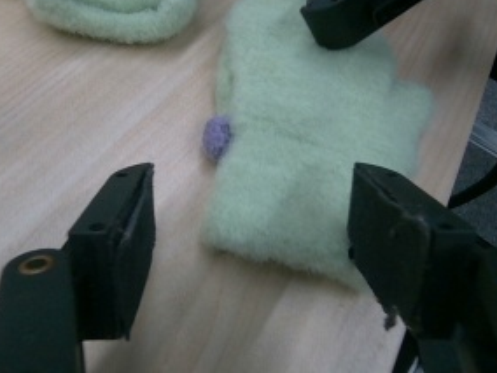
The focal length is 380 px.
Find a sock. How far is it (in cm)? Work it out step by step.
Location: (319, 112)
Endpoints: (216, 109), (415, 163)
Size in pixels = sqrt((415 - 216)^2 + (163 - 109)^2) = 206 px
Real size ≈ 7.0 cm
Distance from the camera = focal length * real size / size in pixels = 380 * 7.0 / 206 = 12.9 cm
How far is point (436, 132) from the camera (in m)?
0.162
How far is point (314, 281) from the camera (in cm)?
11.9
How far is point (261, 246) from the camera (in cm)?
10.3
